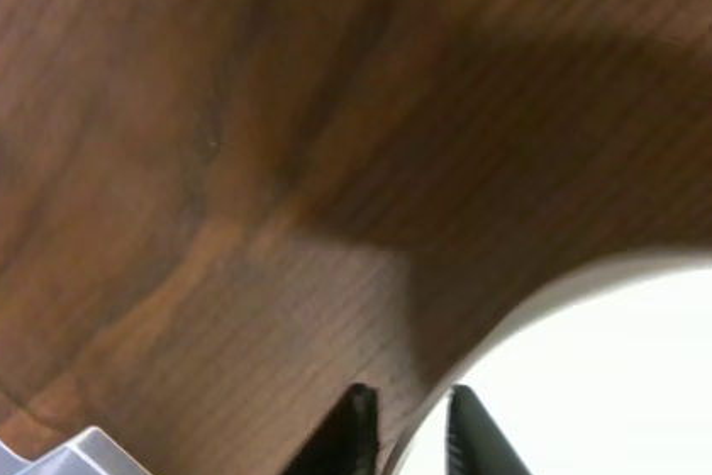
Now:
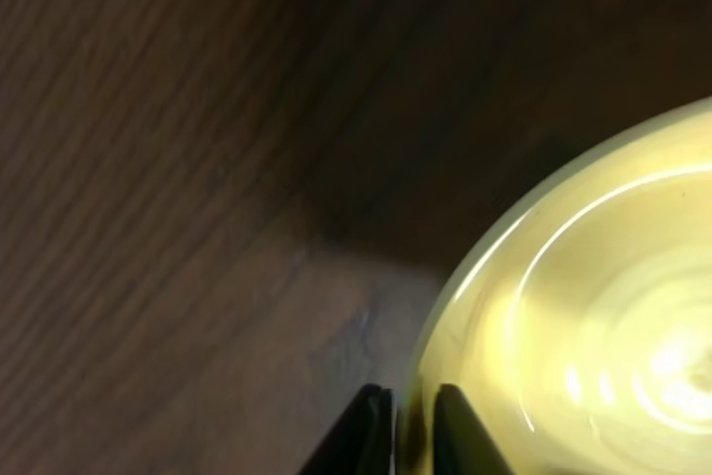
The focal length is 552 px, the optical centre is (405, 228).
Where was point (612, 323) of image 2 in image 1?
out of view
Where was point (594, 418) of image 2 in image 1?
out of view
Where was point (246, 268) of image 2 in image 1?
out of view
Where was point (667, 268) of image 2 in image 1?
out of view
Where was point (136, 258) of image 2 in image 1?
out of view
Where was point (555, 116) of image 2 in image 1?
out of view
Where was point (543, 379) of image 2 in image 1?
out of view
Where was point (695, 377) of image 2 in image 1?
out of view
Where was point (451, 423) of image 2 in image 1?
on the gripper
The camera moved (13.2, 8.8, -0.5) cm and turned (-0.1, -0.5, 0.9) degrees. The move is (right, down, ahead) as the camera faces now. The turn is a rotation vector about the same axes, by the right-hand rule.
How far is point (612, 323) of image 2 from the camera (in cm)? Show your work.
In image 1: out of view, so can't triangulate
Depth by eye ≈ 11.6 cm
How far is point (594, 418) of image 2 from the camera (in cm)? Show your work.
In image 1: out of view, so can't triangulate
Depth by eye ≈ 12.1 cm
